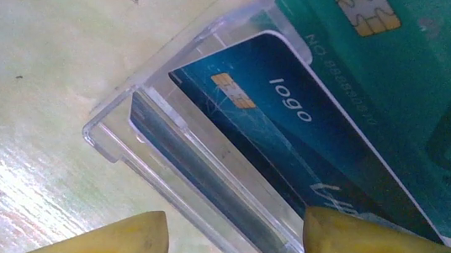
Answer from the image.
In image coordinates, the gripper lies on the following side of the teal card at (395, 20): left.
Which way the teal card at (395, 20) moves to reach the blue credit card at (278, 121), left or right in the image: left.
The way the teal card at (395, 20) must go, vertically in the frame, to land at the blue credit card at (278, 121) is down.
